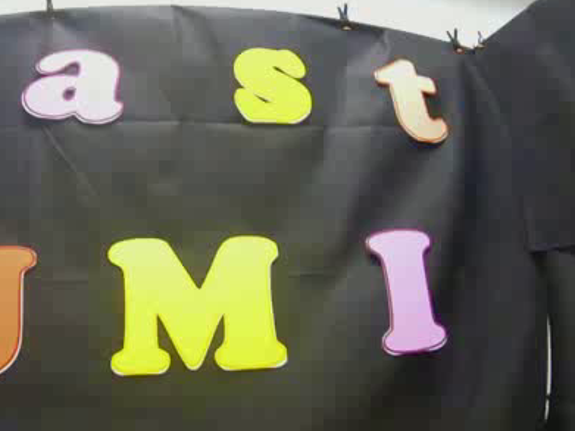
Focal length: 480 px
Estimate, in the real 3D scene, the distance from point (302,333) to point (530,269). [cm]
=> 79.9 centimeters
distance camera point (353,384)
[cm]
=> 98.7 centimeters
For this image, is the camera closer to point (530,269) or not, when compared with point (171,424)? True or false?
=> false
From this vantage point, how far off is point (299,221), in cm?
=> 111.5 centimeters
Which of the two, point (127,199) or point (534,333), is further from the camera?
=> point (534,333)
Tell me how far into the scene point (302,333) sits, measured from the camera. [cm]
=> 100.0 centimeters
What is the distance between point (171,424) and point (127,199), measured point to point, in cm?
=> 55.6 centimeters
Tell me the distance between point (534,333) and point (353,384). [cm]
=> 65.1 centimeters
